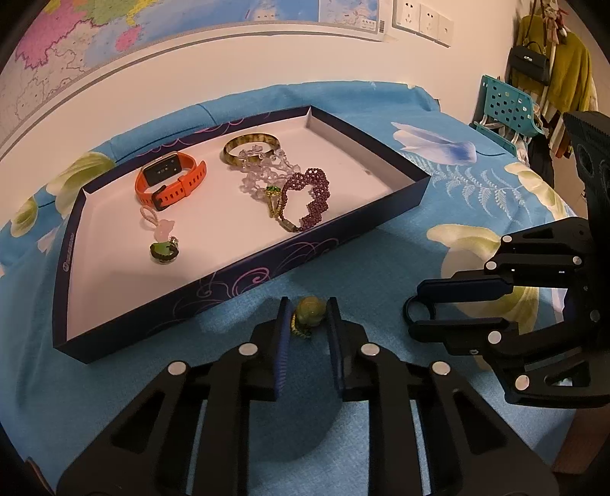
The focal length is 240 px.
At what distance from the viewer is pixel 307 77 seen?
0.31 metres

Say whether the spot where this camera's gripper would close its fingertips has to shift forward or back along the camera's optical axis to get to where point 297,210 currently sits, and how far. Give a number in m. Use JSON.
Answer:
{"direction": "forward", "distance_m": 0.046}

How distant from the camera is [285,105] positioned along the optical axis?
1.002 ft

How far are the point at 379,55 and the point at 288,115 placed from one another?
282mm

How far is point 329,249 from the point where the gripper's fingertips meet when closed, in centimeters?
4.1

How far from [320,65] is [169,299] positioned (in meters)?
0.39

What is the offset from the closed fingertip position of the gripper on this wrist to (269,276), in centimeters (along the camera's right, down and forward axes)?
(-2.1, -1.7, 0.4)

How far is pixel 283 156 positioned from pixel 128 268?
17.4 centimetres

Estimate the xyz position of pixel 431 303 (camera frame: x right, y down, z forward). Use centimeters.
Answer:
(7.6, 3.5, 12.7)

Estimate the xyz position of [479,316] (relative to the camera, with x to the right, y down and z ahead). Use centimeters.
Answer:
(11.7, 4.8, 12.2)

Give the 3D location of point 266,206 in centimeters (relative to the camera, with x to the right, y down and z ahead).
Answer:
(-3.1, -3.1, 17.9)

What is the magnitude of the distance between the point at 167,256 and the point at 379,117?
1.164 ft

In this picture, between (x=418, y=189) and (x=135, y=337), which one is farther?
(x=418, y=189)

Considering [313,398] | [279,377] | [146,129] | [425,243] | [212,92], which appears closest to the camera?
[279,377]

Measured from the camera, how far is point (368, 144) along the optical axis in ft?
0.70

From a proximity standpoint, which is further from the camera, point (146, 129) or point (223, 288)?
point (146, 129)

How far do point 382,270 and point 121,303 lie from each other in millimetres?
178

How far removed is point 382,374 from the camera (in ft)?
0.21

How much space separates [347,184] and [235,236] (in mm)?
107

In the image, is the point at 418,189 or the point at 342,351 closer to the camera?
the point at 342,351

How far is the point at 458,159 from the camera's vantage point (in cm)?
25.6

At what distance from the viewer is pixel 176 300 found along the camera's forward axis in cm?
10.3

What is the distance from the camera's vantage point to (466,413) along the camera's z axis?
45mm

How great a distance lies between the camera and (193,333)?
0.377ft

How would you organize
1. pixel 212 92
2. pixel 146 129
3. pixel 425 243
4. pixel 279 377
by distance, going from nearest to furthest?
pixel 279 377 < pixel 425 243 < pixel 146 129 < pixel 212 92

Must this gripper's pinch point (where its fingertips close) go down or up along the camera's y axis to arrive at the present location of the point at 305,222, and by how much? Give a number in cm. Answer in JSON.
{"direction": "up", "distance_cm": 5.1}

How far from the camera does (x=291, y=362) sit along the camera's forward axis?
10.9cm
